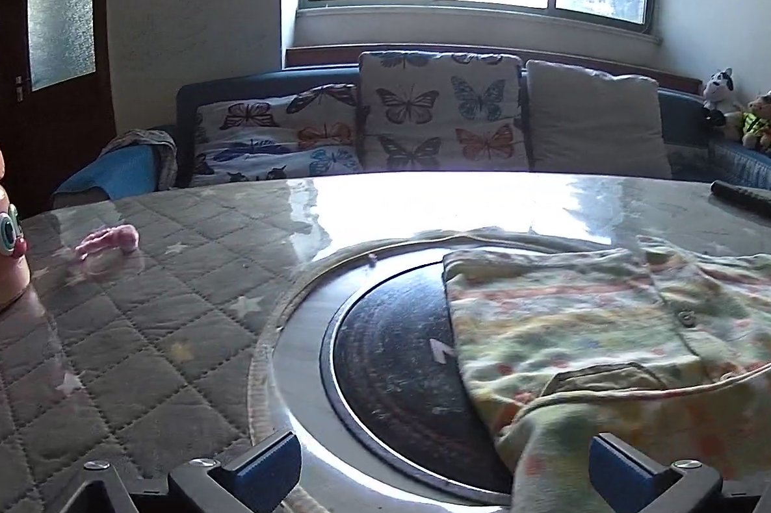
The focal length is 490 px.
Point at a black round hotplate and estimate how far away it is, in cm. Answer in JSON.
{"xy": [393, 384], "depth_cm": 26.4}
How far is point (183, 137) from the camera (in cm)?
156.1
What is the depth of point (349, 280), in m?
0.36
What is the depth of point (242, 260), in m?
0.37
